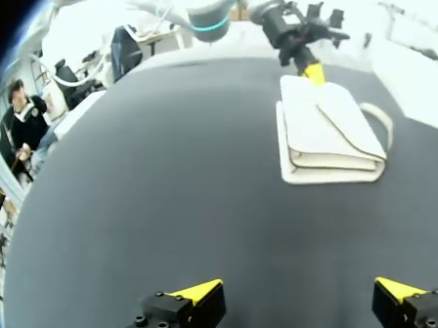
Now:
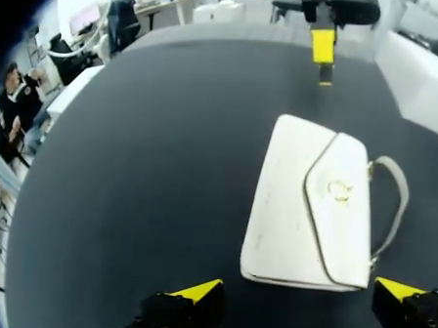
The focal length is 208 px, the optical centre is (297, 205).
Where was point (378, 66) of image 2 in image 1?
[376, 75]
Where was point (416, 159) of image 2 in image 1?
[423, 155]
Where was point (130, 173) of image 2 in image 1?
[136, 176]
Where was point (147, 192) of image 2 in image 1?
[152, 193]
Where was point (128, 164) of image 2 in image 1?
[135, 168]
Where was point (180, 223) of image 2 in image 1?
[186, 221]
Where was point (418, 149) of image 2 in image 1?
[425, 146]
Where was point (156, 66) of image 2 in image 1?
[162, 84]
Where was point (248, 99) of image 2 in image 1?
[253, 107]
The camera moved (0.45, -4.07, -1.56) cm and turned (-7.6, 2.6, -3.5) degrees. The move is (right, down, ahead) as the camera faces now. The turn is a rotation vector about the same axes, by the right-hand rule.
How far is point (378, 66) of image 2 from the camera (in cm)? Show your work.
In image 1: (376, 75)
Lens distortion: too large to triangulate
Estimated depth ≈ 56.2 cm
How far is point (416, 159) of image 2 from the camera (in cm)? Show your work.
In image 1: (423, 155)
Lens distortion: too large to triangulate
Estimated depth ≈ 37.0 cm
